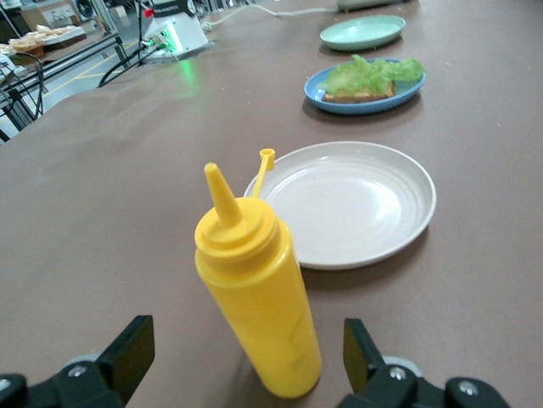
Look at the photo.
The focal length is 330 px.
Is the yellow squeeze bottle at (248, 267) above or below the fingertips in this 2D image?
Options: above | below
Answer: above
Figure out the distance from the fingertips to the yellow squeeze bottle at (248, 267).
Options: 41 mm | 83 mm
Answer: 41 mm
